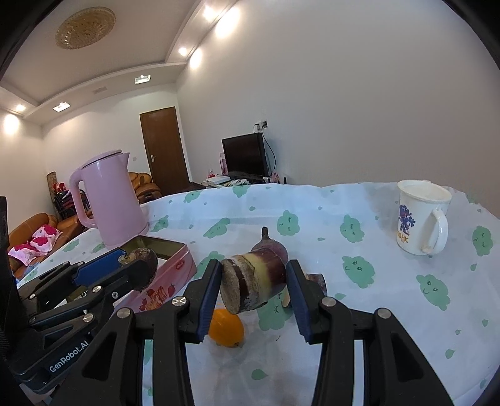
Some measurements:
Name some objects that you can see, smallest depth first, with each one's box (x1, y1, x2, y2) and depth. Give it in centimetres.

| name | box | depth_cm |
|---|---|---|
| orange fruit | [208, 309, 244, 348] | 15.1 |
| pink rectangular tin box | [115, 235, 197, 313] | 23.9 |
| pink kettle | [69, 150, 148, 248] | 36.9 |
| black television | [222, 133, 269, 178] | 196.3 |
| brown leather sofa | [129, 172, 162, 204] | 306.1 |
| brown wooden door | [140, 107, 189, 196] | 389.4 |

